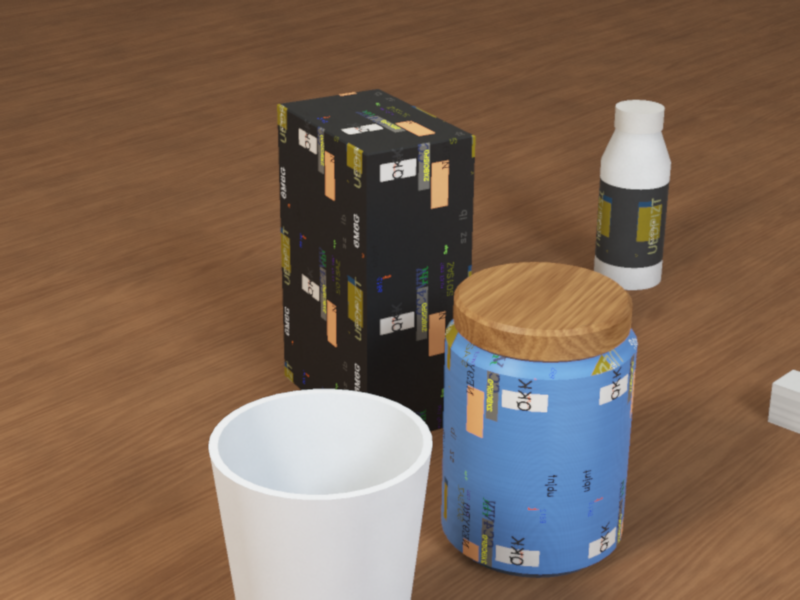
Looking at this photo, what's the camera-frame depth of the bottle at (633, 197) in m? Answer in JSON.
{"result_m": 0.909}

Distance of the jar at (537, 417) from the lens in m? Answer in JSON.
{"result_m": 0.603}

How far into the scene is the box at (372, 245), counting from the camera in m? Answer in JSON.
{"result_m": 0.700}

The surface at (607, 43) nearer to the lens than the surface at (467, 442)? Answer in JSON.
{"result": false}

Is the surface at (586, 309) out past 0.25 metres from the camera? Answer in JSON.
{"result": true}

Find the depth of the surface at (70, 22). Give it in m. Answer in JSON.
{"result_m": 1.596}

